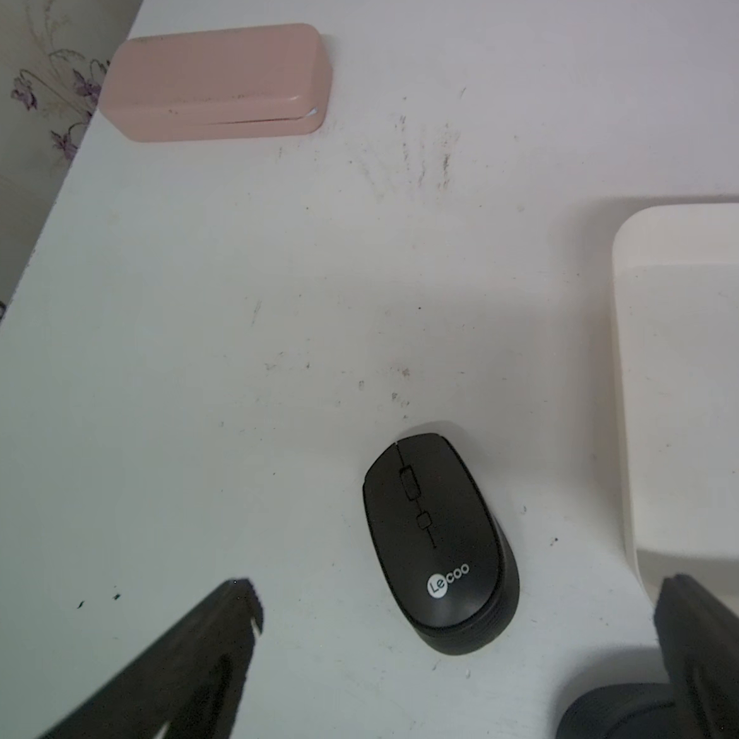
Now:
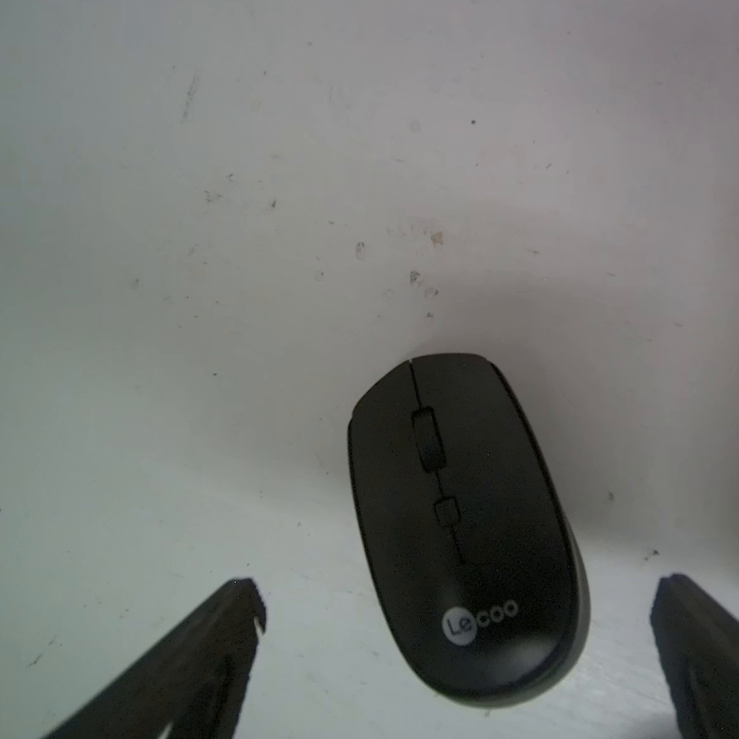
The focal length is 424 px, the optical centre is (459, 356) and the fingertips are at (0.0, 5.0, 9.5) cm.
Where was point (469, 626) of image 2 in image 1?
[443, 584]
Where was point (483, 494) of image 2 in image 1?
[444, 507]
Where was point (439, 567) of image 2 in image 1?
[422, 553]
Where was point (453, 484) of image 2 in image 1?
[426, 505]
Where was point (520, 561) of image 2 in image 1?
[468, 540]
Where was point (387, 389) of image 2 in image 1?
[383, 460]
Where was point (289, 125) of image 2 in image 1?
[316, 321]
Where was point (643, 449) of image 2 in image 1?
[538, 476]
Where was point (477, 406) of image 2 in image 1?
[436, 460]
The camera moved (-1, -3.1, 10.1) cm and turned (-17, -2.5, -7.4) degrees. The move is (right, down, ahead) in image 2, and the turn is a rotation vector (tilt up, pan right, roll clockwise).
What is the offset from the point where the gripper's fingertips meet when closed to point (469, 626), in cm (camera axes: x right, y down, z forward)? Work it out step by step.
In image 1: (443, 584)
Lens distortion: small
Without the rotation = (443, 584) rotated by (17, 2.5, 7.4) degrees = (444, 438)
Disparity in y = 438 - 626 = -188 px
Pixels from centre = 438 - 356 = 82 px
Depth = (focal length × move down - pixels from centre × move ahead) / disparity = (424 × (-3.1) - 82 × 10.1) / (-188) = (-1314.4 - 828.2) / (-188) = -2142.6 / (-188) = 11.4 cm
Right of the camera ≈ 0.3 cm
Down from the camera ≈ 6.8 cm
From the fingertips = (right, down, depth) - fingertips = (0.3, 6.8, 11.4) - (0.0, 5.0, 9.5) = (0.3, 1.8, 1.9) cm
Would closing now pinch that exact spot? no
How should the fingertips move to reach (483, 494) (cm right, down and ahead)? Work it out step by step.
In image 1: (444, 507)
Lens distortion: small
Without the rotation = (444, 507) rotated by (17, 2.5, 7.4) degrees = (453, 374)
Disparity in y = 374 - 494 = -120 px
Pixels from centre = 374 - 356 = 18 px
Depth = (focal length × move down - pixels from centre × move ahead) / disparity = (424 × (-3.1) - 18 × 10.1) / (-120) = (-1314.4 - 181.8) / (-120) = -1496.2 / (-120) = 12.5 cm
Right of the camera ≈ 0.7 cm
Down from the camera ≈ 3.8 cm
From the fingertips = (right, down, depth) - fingertips = (0.7, 3.8, 12.5) - (0.0, 5.0, 9.5) = (0.7, -1.2, 3.0) cm
Would closing now pinch that exact spot? no
